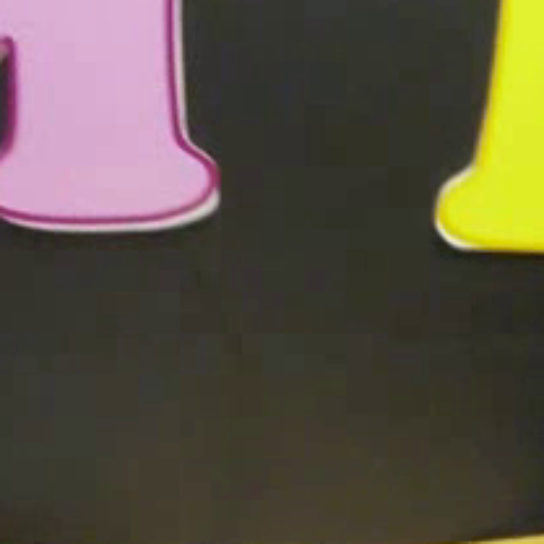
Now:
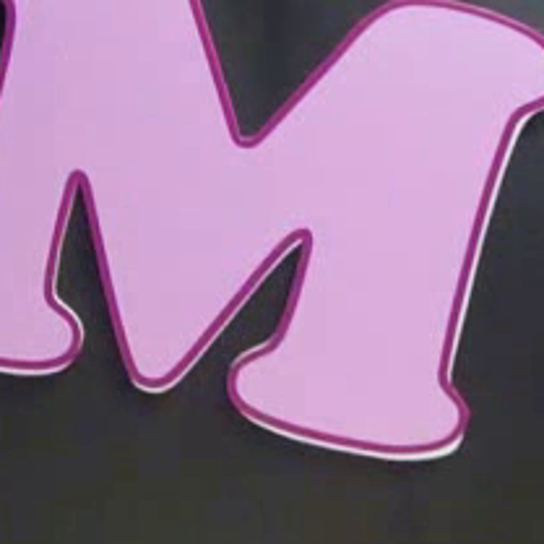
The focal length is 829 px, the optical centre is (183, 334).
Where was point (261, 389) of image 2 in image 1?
[11, 190]
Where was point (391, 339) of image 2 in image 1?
[117, 114]
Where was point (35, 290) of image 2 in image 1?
out of view
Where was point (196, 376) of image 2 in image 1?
out of view
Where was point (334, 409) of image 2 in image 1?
[86, 193]
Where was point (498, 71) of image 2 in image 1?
out of view
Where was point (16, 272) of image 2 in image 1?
out of view
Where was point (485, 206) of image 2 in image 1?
out of view
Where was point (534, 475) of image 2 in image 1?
[313, 220]
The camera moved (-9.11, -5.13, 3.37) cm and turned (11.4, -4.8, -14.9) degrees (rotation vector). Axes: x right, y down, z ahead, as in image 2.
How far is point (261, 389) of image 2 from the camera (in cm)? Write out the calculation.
Match in image 1: (11, 190)
Lens distortion: too large to triangulate
Depth by eye ≈ 48.1 cm
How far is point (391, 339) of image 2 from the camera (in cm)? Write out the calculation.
Match in image 1: (117, 114)
Lens distortion: too large to triangulate
Depth by eye ≈ 47.1 cm
